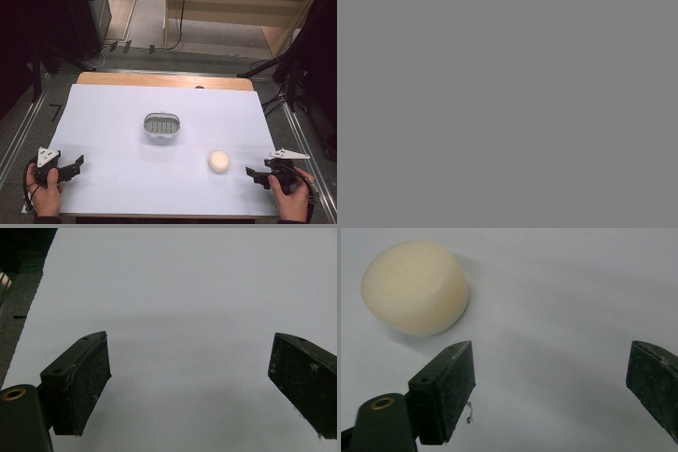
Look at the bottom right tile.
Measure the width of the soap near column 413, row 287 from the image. ~6.8 centimetres
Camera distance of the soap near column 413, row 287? ~13.0 centimetres
